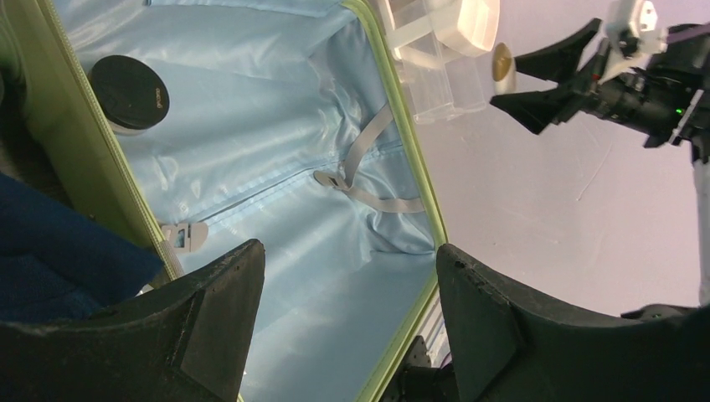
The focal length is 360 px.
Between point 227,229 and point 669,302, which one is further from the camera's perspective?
point 669,302

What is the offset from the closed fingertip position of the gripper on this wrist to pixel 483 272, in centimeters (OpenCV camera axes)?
(3.9, 0.2, -4.7)

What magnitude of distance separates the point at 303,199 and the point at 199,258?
16.5 cm

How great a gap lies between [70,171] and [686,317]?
304 mm

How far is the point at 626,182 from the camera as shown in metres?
0.639

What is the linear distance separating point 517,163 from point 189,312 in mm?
736

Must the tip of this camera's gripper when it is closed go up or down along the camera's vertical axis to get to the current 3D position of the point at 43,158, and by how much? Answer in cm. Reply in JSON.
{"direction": "up", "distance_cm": 5.1}

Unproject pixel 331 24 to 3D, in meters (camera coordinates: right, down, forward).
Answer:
(-0.031, -0.246, 0.496)

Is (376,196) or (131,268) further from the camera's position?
(376,196)

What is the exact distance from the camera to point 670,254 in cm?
64.0

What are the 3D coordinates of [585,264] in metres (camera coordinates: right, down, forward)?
(0.460, 0.121, 0.714)

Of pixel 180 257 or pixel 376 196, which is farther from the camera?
pixel 376 196

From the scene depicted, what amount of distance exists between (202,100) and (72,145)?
0.179 metres

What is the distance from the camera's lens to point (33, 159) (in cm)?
25.9

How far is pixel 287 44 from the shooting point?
489 mm

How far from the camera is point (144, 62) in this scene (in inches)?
13.10

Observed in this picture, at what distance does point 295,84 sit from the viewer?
510 mm

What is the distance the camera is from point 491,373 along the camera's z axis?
88 mm

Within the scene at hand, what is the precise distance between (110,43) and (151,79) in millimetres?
39

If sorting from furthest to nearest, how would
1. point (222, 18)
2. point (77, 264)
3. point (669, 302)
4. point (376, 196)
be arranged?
point (669, 302), point (376, 196), point (222, 18), point (77, 264)

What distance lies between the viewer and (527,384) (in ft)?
0.230

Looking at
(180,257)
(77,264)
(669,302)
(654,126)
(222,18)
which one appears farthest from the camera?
(669,302)

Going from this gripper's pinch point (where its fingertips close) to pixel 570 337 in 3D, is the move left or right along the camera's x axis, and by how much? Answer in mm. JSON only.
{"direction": "right", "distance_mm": 36}

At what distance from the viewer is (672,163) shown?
1.968 feet

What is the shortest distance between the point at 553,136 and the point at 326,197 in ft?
1.496

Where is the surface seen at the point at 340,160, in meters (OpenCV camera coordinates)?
(-0.022, -0.065, 0.550)

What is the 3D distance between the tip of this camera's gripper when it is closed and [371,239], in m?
0.421
